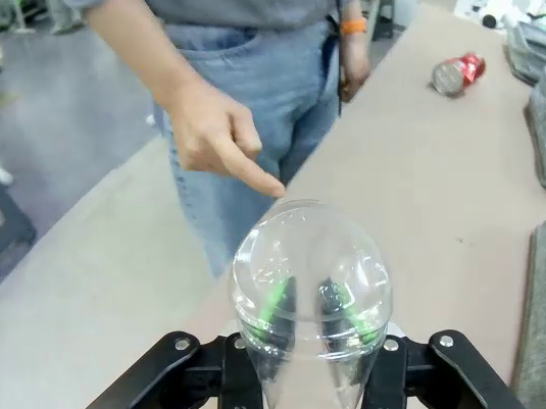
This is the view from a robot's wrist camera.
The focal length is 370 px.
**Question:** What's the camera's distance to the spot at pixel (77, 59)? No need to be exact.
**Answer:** Roughly 252 cm

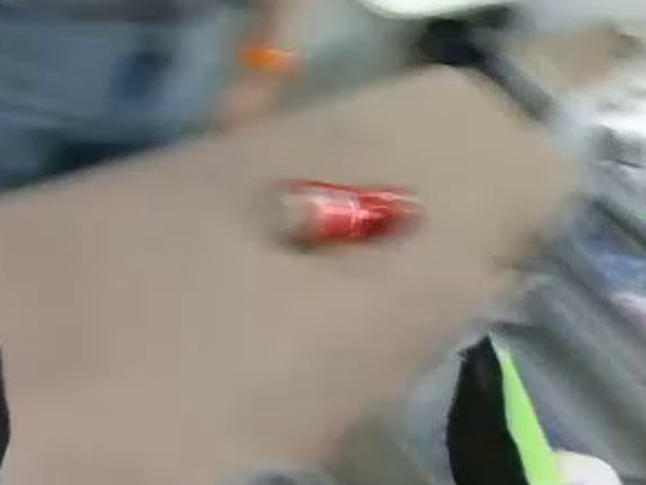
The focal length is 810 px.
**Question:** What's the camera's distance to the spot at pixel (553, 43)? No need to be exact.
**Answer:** Roughly 214 cm

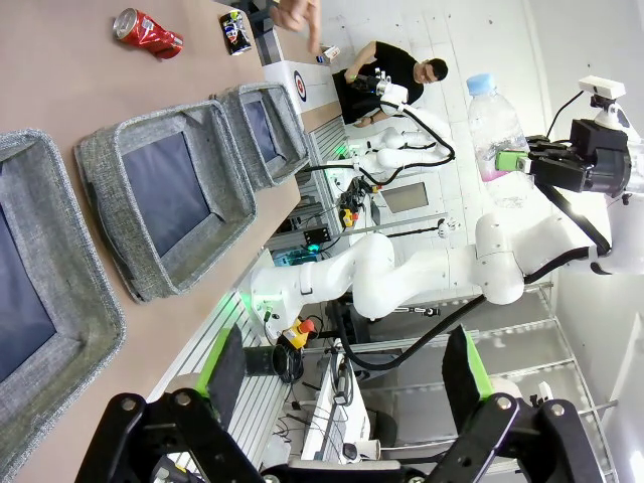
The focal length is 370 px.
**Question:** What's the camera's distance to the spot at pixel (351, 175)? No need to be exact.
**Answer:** Roughly 232 cm

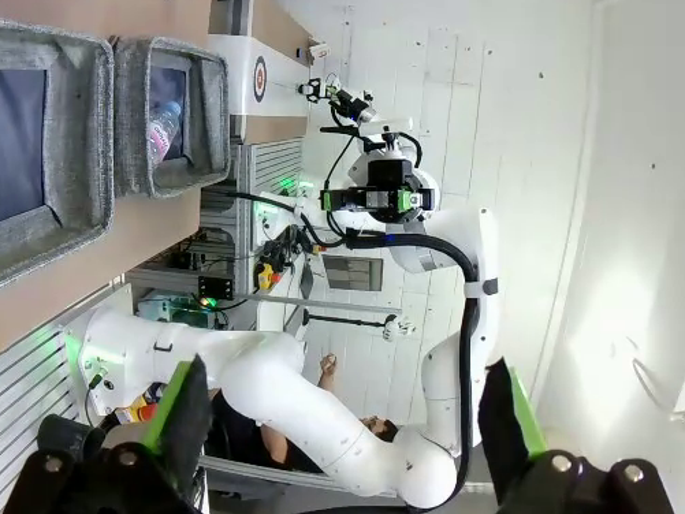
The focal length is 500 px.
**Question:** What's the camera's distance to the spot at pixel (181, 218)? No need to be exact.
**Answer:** Roughly 90 cm

